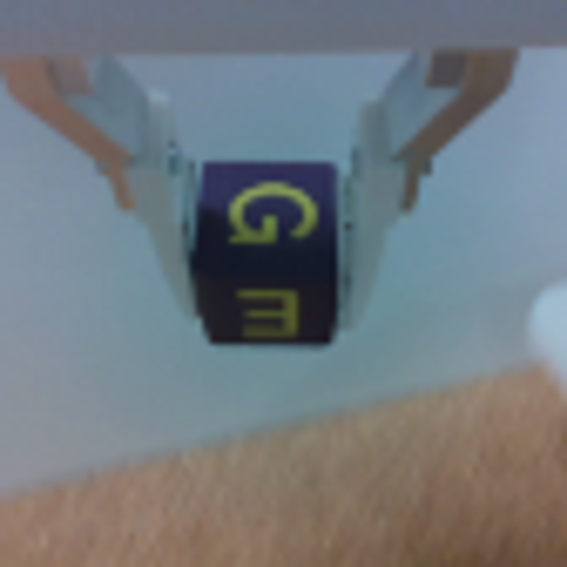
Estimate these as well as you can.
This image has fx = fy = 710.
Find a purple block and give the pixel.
(x=273, y=266)
